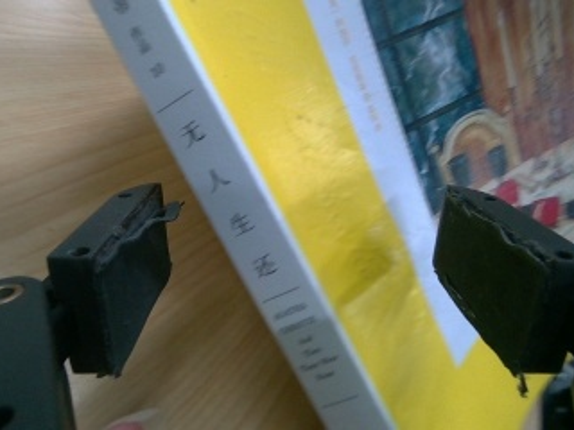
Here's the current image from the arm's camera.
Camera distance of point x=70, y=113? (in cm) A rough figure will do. About 18 centimetres.
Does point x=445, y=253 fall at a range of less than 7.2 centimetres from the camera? No.
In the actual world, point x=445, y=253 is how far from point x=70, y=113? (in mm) About 169 millimetres.
